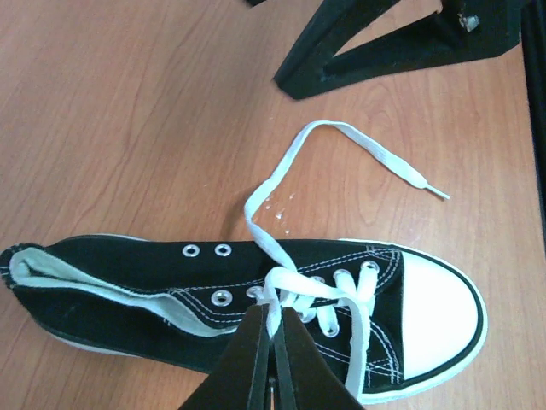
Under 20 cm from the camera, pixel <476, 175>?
nope
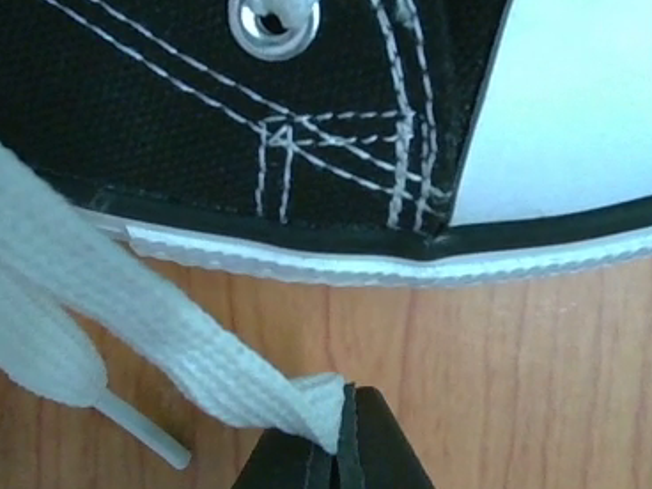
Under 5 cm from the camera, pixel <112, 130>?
nope
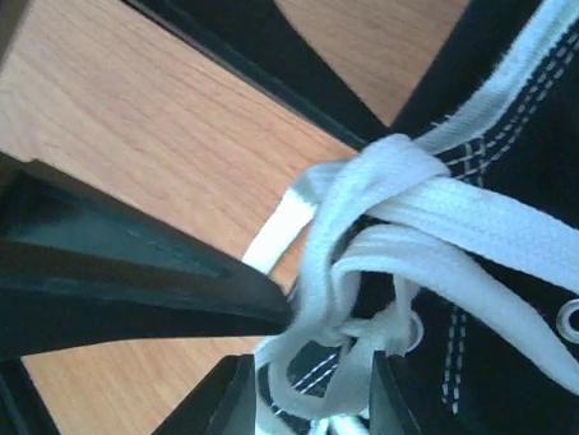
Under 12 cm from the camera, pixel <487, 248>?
yep
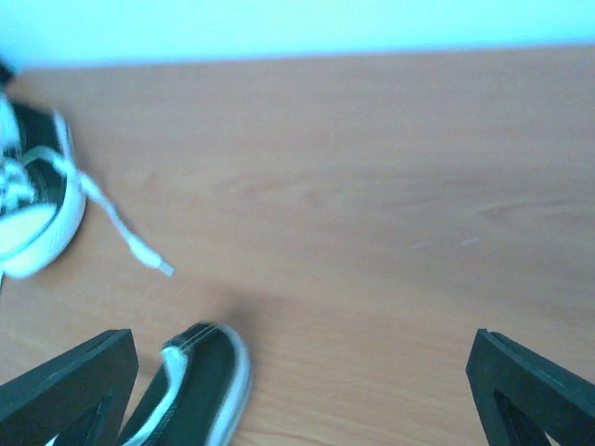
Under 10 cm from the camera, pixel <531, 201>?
nope
